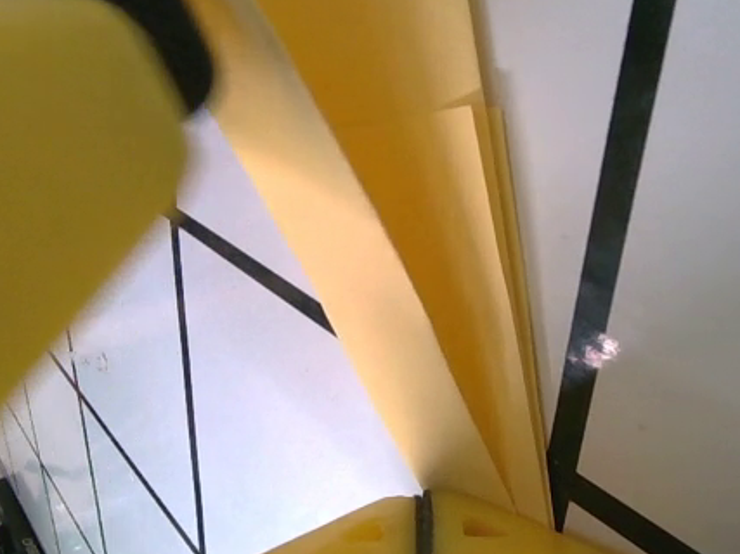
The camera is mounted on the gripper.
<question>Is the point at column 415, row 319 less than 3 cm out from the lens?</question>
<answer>No.</answer>
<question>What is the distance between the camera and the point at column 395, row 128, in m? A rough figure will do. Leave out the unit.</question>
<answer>0.08</answer>
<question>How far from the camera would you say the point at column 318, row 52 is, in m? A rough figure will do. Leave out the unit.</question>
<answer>0.08</answer>
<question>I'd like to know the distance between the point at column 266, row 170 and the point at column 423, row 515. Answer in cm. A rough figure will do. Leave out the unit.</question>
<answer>5</answer>
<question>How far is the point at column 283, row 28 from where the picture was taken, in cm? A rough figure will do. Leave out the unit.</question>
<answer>8</answer>
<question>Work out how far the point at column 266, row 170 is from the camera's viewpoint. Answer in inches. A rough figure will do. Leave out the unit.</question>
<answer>4</answer>
